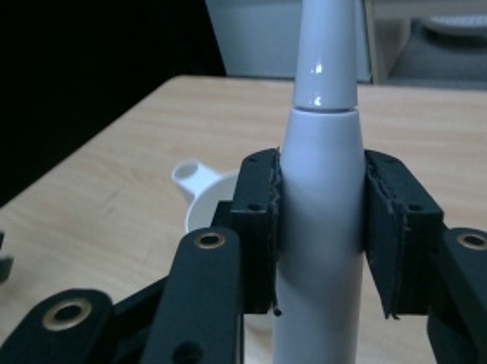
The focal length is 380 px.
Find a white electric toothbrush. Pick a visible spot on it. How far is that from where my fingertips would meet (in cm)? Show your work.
Where the fingertips would meet: at (315, 178), depth ≈ 11.2 cm
White electric toothbrush: at (323, 169), depth ≈ 8.9 cm
Ahead = object depth − fingertip depth = 8.9 − 11.2 = -2.3 cm
Right of the fingertips ≈ 0.0 cm
Down from the fingertips ≈ -0.3 cm
Straight-line distance = √(ahead² + right² + down²) = √((-2.3)² + 0.0² + (-0.3)²) = 2.3 cm
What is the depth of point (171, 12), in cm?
138.5
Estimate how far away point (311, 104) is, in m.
0.088
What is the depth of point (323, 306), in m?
0.095
